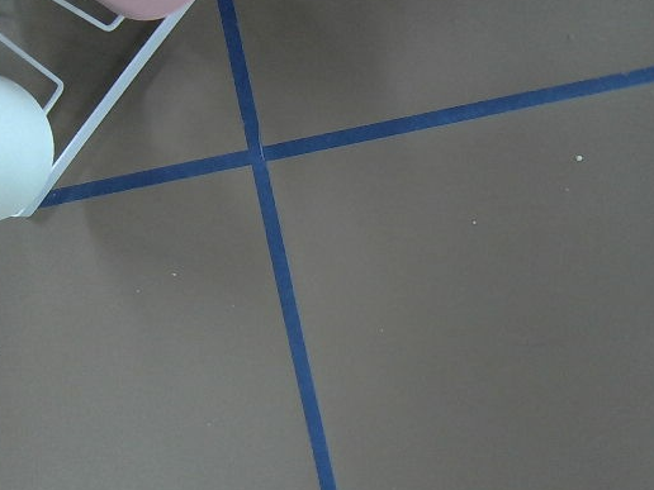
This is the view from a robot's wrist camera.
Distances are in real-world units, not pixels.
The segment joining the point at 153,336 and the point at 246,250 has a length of 81 mm.
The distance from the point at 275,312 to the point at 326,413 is 73 mm.
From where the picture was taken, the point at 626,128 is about 367 mm away.
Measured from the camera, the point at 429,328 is 375 mm away.
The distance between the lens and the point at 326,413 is 379 mm.
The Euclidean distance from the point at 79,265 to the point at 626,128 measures 356 mm.
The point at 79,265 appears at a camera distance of 378 mm.
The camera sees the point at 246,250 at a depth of 375 mm.
